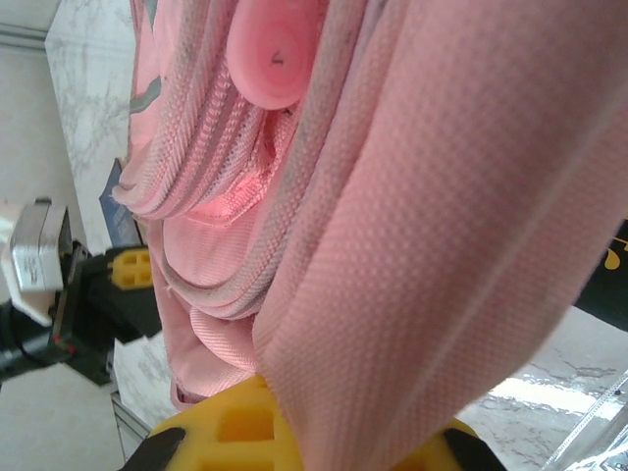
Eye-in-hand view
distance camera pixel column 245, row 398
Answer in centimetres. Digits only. 6.7
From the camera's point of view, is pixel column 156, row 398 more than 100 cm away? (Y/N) N.
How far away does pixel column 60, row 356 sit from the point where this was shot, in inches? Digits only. 9.7
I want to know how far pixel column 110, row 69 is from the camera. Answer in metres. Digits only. 0.496
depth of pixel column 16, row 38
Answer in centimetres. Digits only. 70.5
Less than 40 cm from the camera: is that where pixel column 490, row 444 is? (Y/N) Y.
